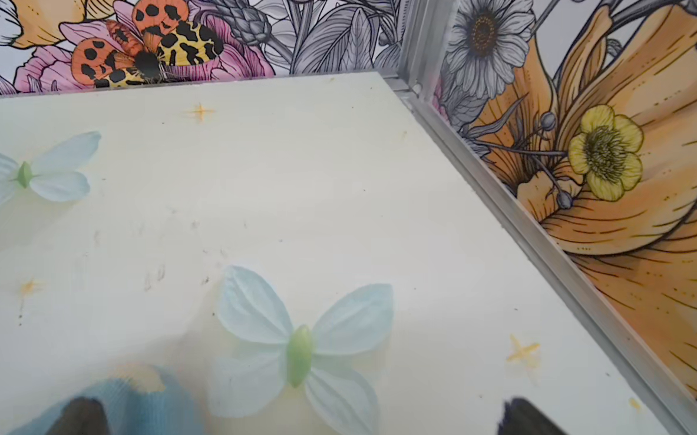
The image puts the spot at <241, 15> at a depth of 40 cm.
The spot at <379, 419> lies at roughly 20 cm from the camera.
Going straight from the spot at <349, 148> to the spot at <379, 419> covers 21 cm.
The spot at <160, 50> and the spot at <517, 371> sit about 41 cm from each other.
